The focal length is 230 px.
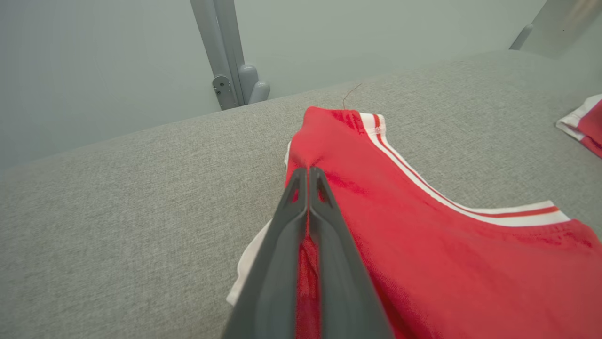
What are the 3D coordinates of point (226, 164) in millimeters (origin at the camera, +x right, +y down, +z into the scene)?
(-48, 0, 151)

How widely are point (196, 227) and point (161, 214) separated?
22 millimetres

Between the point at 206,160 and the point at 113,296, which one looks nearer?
the point at 113,296

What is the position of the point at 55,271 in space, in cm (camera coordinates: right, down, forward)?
(-12.5, 5.5, 11.0)

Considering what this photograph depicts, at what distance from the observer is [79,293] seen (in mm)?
105

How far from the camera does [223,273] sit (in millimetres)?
110

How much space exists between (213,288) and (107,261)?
0.058 metres

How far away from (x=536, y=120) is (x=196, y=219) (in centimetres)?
26.4

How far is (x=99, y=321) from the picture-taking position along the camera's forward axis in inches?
3.88

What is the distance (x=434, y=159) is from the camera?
0.157 meters

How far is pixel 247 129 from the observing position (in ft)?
0.558

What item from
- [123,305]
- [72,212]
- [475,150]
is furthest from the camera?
[475,150]

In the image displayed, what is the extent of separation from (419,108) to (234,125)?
0.149 meters

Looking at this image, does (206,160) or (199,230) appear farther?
(206,160)

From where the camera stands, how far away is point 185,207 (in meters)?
0.130

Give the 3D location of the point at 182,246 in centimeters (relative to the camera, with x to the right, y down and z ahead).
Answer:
(-6.0, 4.2, 11.7)

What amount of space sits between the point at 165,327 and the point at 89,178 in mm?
108

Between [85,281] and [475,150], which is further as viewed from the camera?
[475,150]

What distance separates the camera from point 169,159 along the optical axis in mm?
151

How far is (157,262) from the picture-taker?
11.2cm

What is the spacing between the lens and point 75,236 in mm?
121

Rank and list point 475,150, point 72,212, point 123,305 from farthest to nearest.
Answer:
point 475,150, point 72,212, point 123,305

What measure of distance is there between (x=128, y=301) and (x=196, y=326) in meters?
0.036
